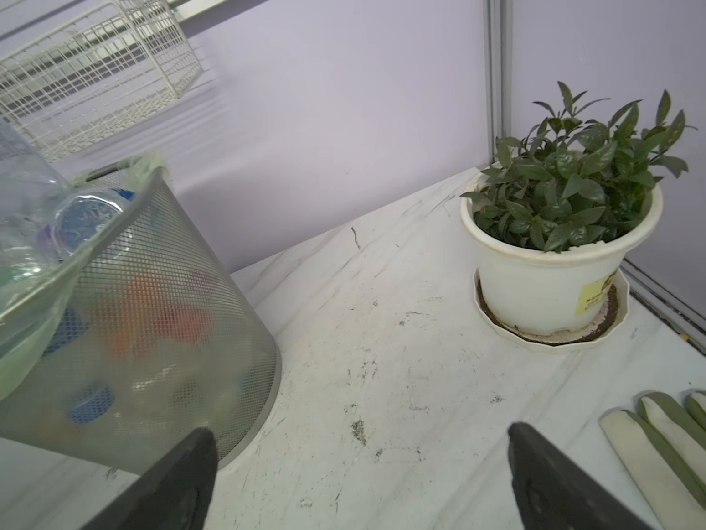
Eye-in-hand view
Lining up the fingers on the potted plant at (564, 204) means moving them one hundred seventy-one millimetres right and sixteen millimetres up.
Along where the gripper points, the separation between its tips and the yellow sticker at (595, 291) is one hundred ninety-two millimetres.
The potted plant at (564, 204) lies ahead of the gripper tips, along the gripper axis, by one hundred eighty millimetres.
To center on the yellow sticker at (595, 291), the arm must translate right.
